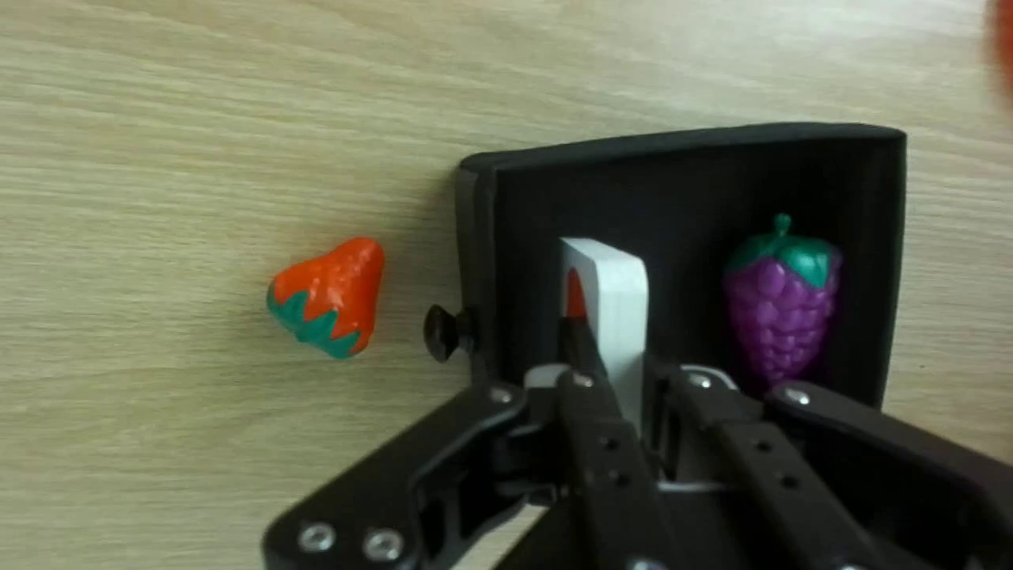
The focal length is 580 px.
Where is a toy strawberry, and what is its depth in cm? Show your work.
Pixel: (335, 294)
Edges: (270, 285), (377, 301)
Size in pixels = sqrt((377 - 270)^2 + (301 - 285)^2) = 108 px
Actual size: about 4.1 cm
Depth = focal length * actual size / size in pixels = 580 * 4.1 / 108 = 22.0 cm
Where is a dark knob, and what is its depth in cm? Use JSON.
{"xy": [442, 332], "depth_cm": 23.1}
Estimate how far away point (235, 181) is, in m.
0.235
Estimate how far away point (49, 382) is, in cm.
24.0
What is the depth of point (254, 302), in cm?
25.0
